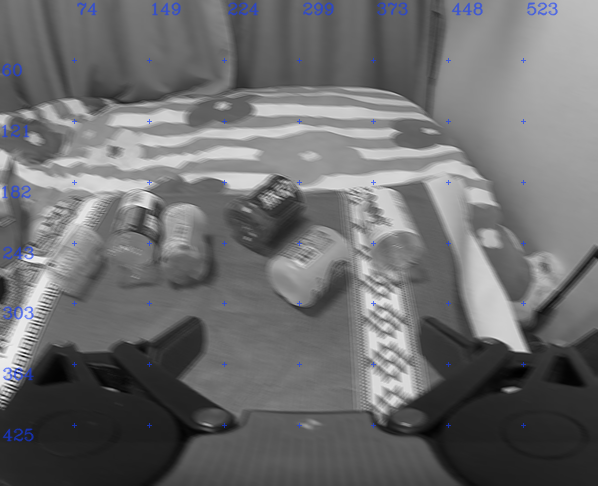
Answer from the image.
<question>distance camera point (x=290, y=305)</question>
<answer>357 millimetres</answer>
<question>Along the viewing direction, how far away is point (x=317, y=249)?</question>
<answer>335 millimetres</answer>
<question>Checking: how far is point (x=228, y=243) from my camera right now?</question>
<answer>425 millimetres</answer>
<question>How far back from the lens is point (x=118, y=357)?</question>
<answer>76 millimetres</answer>
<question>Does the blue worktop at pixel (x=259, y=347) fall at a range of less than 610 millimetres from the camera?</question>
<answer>yes</answer>
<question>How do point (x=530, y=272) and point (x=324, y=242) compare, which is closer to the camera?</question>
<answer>point (x=324, y=242)</answer>
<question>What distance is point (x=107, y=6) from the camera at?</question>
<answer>1012 millimetres</answer>
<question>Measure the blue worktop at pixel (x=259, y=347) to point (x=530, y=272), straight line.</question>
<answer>547 millimetres</answer>
